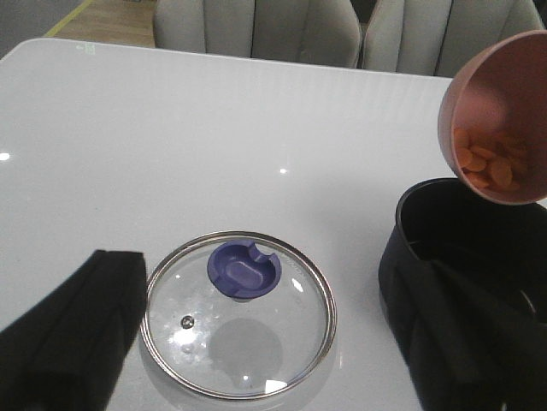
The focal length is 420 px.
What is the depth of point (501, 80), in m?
0.354
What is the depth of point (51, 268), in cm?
39.4
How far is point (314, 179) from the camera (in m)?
0.549
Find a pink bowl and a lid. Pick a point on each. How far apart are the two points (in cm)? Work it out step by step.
Pink bowl: pixel (497, 94), depth: about 36.2 cm
Lid: pixel (240, 321), depth: about 37.3 cm
Gap across the image: about 29.6 cm
Depth gap = 37.3 - 36.2 = 1.1 cm
Straight-line distance = sqrt(gap across the image^2 + depth gap^2) = sqrt(29.6^2 + 1.1^2) = 29.6 cm
